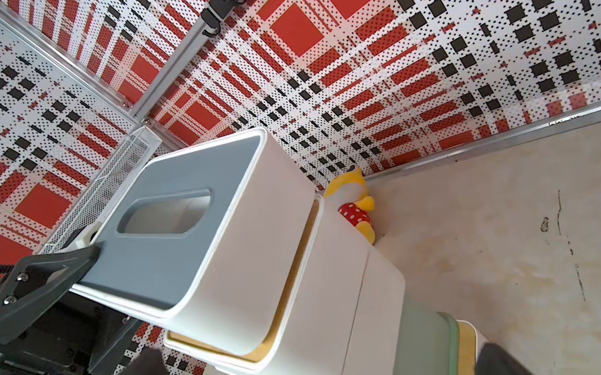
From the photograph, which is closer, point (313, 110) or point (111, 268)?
point (111, 268)

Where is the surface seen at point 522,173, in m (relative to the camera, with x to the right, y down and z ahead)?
(0.344, -0.020, 0.481)

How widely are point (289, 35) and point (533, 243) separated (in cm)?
48.2

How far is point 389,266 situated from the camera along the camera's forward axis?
0.919 ft

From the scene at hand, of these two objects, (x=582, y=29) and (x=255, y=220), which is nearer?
(x=255, y=220)

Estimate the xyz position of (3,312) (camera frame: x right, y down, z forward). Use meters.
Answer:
(-0.209, 0.082, 0.234)

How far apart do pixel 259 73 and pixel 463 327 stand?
1.767 feet

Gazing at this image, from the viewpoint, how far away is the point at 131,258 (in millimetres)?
219

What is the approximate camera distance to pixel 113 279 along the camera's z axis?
22.0cm

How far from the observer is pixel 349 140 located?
2.415 feet

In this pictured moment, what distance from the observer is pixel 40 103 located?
29.71 inches

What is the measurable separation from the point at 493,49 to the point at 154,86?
655 mm

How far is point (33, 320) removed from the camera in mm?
241

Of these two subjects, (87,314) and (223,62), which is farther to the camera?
(223,62)

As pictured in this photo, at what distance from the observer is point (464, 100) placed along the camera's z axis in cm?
56.5

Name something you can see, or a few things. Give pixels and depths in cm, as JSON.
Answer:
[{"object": "grey lid", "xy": [199, 244], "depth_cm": 18.0}]

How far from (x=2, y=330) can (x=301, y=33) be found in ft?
1.687

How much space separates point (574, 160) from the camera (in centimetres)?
43.5
